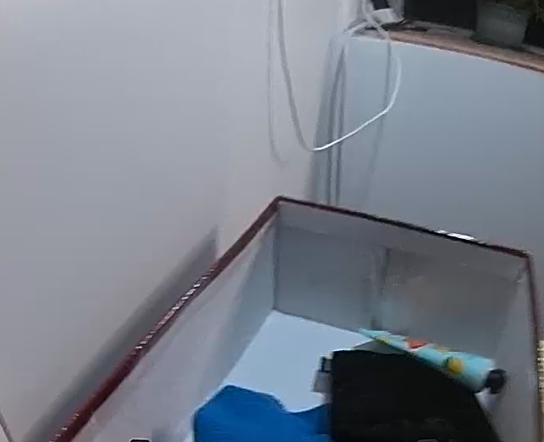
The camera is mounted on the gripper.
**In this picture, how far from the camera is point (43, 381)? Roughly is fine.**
Point (43, 381) is at a depth of 17 cm.

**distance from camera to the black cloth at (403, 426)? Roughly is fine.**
In this image, the depth of the black cloth at (403, 426) is roughly 22 cm.

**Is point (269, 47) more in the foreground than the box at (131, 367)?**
No

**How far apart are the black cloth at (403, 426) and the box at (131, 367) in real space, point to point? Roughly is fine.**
Going straight from the black cloth at (403, 426) to the box at (131, 367) covers 13 cm.

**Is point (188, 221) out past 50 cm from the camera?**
No

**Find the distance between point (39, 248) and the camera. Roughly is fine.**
Seen from the camera, point (39, 248) lies at a depth of 17 cm.

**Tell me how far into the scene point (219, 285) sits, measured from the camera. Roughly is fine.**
In camera coordinates, point (219, 285) has a depth of 28 cm.

